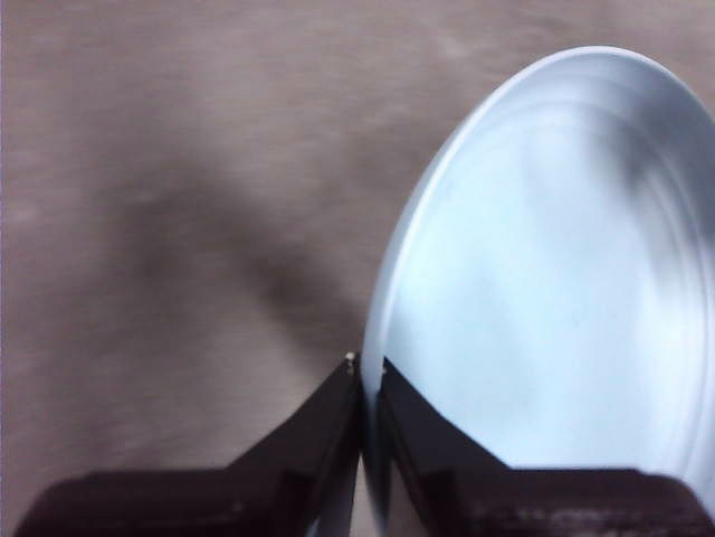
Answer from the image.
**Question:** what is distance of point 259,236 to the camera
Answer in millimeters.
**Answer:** Approximately 337 mm

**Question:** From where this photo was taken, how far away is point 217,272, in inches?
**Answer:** Approximately 12.8 in

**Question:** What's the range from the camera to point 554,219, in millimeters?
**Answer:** Approximately 187 mm

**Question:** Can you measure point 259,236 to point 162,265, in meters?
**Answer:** Approximately 0.063 m

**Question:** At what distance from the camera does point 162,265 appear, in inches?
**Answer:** Approximately 12.6 in

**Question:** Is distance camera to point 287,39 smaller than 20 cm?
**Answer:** No

